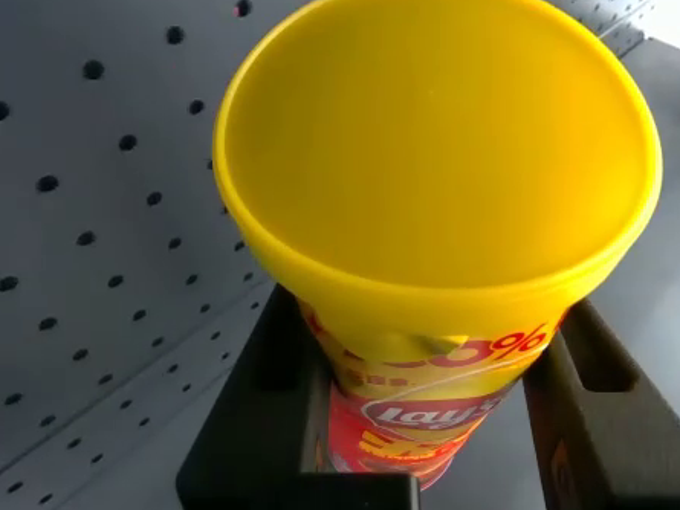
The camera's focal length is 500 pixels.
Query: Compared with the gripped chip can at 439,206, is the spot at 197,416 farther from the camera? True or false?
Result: true
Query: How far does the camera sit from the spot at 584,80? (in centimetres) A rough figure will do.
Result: 7 cm
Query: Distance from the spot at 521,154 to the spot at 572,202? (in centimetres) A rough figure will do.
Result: 1 cm
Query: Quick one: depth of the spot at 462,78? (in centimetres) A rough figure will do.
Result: 7 cm
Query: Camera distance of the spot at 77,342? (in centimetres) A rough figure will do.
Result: 21 cm
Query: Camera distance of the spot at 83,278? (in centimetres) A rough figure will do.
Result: 20 cm
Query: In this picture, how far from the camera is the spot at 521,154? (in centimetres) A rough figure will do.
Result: 6 cm
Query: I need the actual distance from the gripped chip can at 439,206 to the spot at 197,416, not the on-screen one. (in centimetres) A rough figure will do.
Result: 25 cm
